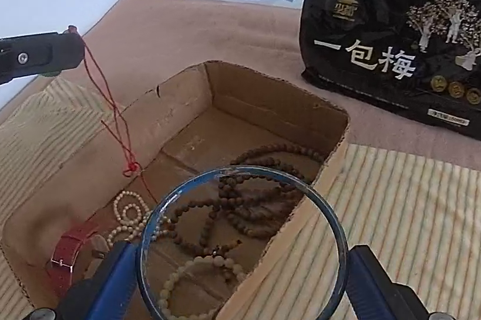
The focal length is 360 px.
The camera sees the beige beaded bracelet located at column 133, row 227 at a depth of 0.292 m.
